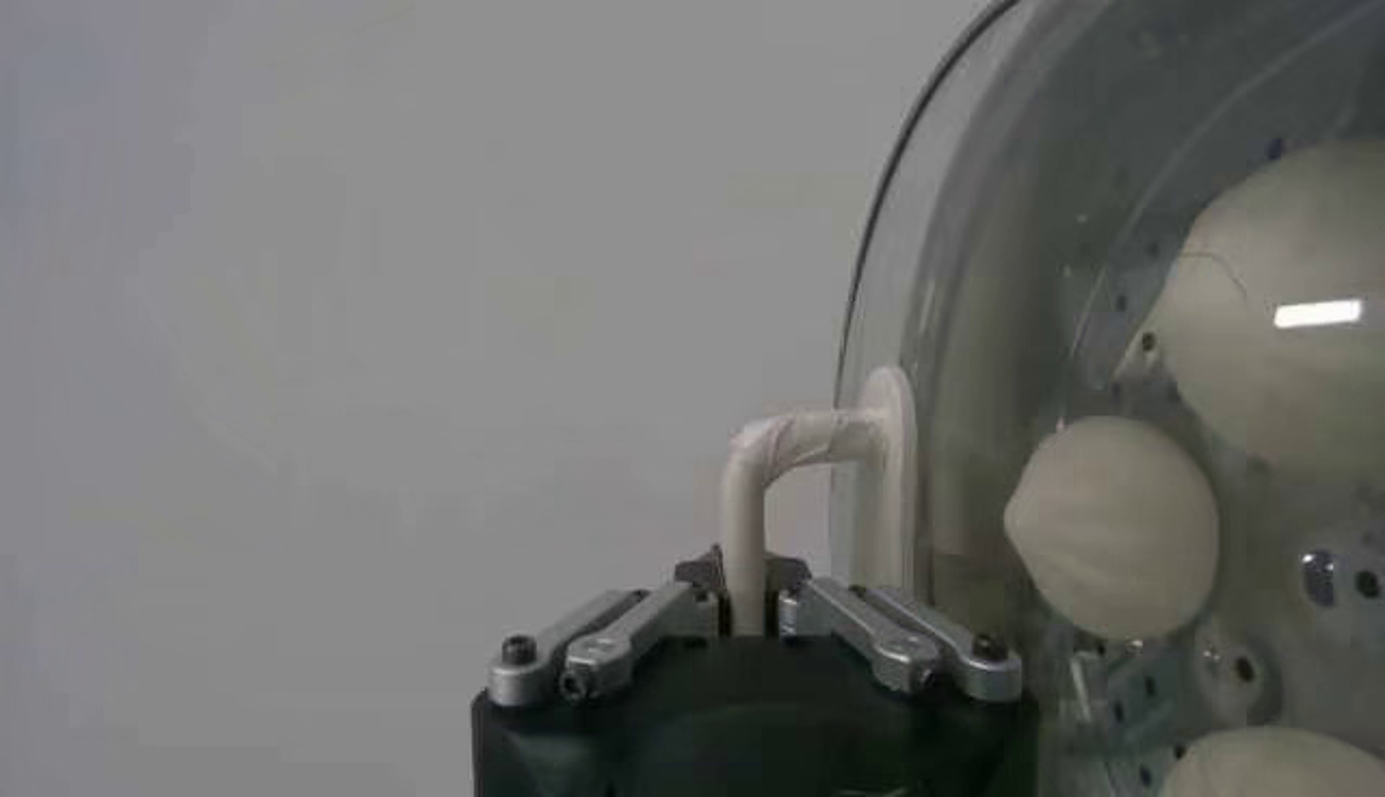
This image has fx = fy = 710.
Any idea how wide the dough near 1113,505 is? Give it in millimetres.
58
Give me the depth of the dough near 1113,505. Give it in millimetres.
220
